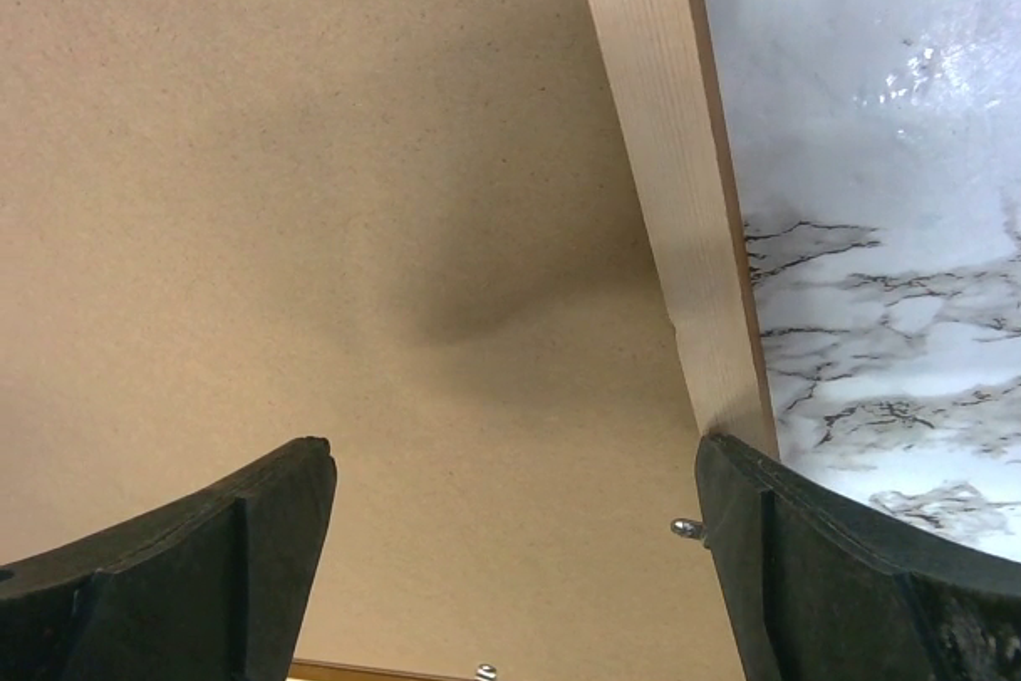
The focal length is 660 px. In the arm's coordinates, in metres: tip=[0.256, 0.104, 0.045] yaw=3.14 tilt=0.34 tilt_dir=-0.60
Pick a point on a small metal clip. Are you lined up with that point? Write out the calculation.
Small metal clip: pixel (487, 675)
Where the gripper would land: (550, 366)
Offset right in the picture ≈ -0.028 m
Offset up in the picture ≈ -0.179 m
Picture right, in the arm's axes = (cos(yaw), sin(yaw)) = (cos(3.14), sin(3.14)) = (-1.000, 0.002)
Picture up, in the arm's axes = (-sin(yaw), cos(yaw)) = (-0.002, -1.000)
Move = offset right × picture right + offset up × picture up = -0.028 × (-1.000, 0.002) + (-0.179) × (-0.002, -1.000) = (0.028, 0.179) m
New position = tip + move = (0.256, 0.104) + (0.028, 0.179) = (0.284, 0.283) m
Distance to move = √(0.028² + 0.179²) = 0.181 m
Lined up (within 0.02 m)? 0.181 ≥ 0.02, so no
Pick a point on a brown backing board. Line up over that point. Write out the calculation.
Brown backing board: pixel (319, 197)
Where the gripper would land: (550, 366)
Offset right in the picture ≈ -0.060 m
Offset up in the picture ≈ 0.040 m
Picture right, in the arm's axes = (cos(yaw), sin(yaw)) = (cos(3.14), sin(3.14)) = (-1.000, 0.002)
Picture up, in the arm's axes = (-sin(yaw), cos(yaw)) = (-0.002, -1.000)
Move = offset right × picture right + offset up × picture up = -0.060 × (-1.000, 0.002) + 0.040 × (-0.002, -1.000) = (0.060, -0.040) m
New position = tip + move = (0.256, 0.104) + (0.060, -0.040) = (0.316, 0.064) m
Distance to move = √(0.060² + (-0.040)²) = 0.072 m
Already lined up (within 0.02 m)? 0.072 ≥ 0.02, so no
